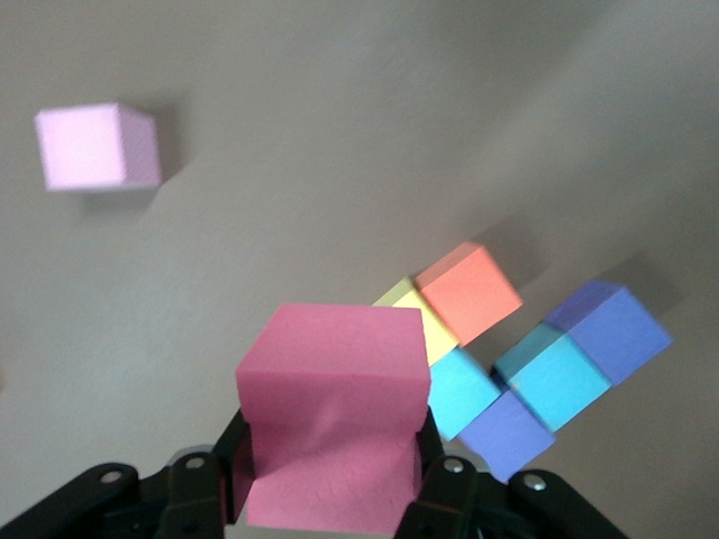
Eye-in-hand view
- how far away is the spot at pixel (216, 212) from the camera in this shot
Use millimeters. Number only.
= 403
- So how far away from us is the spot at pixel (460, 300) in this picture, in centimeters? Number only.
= 34.6
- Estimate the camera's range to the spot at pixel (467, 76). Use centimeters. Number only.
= 37.8
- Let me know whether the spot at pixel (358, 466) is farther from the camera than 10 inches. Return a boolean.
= false
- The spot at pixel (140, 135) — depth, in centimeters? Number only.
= 37.1
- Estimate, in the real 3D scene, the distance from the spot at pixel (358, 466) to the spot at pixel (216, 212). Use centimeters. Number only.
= 31.6
